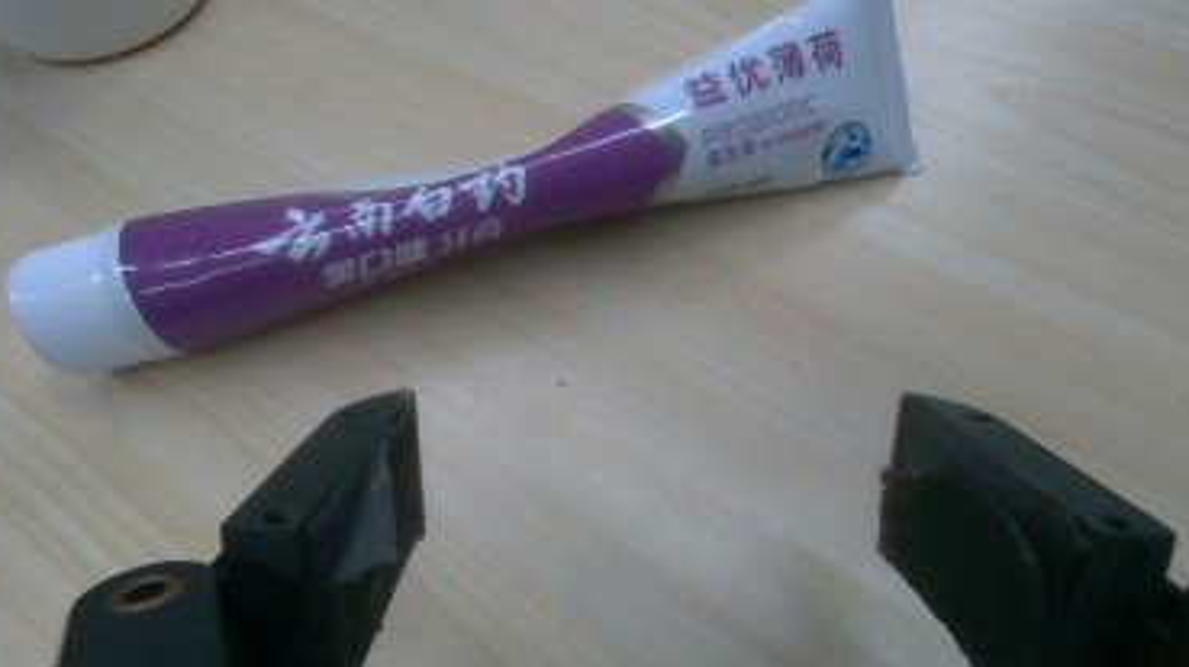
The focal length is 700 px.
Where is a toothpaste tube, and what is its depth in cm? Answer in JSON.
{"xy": [455, 220], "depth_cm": 14.0}
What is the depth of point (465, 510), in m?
0.139
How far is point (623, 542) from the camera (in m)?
0.133
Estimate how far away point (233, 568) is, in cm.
6.5
